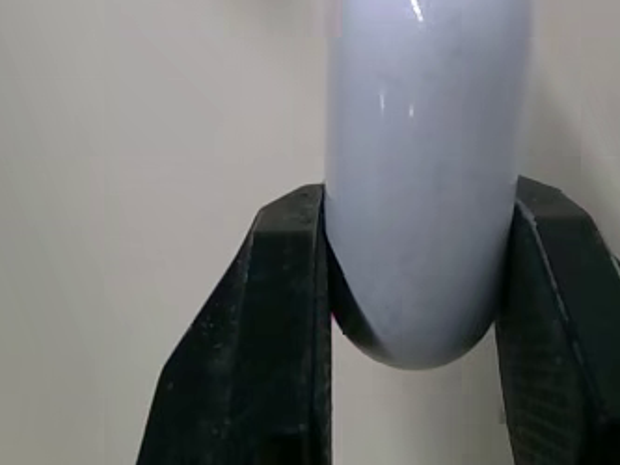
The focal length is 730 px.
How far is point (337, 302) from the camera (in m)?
0.079
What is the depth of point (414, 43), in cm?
6.9
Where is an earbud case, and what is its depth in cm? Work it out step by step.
Location: (427, 129)
Opposite edges: (329, 124), (516, 140)
Apparent size = sqrt((516 - 329)^2 + (140 - 124)^2) = 188 px
Actual size ≈ 1.9 cm
Distance from the camera = focal length * actual size / apparent size = 730 * 1.9 / 188 = 7.4 cm
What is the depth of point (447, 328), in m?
0.075
